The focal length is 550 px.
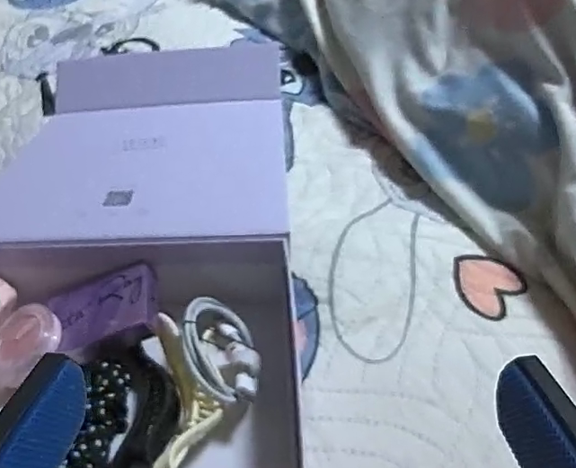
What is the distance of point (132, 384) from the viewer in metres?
0.29

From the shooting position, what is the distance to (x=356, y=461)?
278 millimetres

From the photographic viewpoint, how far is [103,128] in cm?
45.7

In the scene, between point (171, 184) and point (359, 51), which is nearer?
point (171, 184)

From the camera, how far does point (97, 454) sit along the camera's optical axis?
9.98 inches

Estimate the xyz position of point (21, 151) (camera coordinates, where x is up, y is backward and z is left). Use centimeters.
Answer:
(6.7, -42.6, 22.5)

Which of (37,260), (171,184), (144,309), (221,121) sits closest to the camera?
(144,309)

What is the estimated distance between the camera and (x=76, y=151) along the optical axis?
423 millimetres

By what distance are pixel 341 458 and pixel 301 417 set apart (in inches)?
2.47

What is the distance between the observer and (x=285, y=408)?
0.30 metres

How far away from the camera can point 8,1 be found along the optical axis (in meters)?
0.66

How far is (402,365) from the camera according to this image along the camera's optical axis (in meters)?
0.32

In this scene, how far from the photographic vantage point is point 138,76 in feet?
1.65

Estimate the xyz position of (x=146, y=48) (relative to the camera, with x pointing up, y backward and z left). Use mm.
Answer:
(208, -586, 160)

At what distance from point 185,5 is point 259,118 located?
33.2 centimetres

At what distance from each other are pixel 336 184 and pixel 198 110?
147 millimetres

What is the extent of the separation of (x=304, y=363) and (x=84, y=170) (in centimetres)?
21.5

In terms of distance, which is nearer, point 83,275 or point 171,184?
point 83,275

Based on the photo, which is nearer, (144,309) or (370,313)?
(144,309)

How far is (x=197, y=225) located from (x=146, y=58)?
252 mm

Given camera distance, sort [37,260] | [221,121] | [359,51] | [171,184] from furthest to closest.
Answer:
[359,51]
[221,121]
[171,184]
[37,260]

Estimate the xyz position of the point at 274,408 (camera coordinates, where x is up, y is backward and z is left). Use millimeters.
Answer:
(-97, -298, 8)

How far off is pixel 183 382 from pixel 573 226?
26.4cm
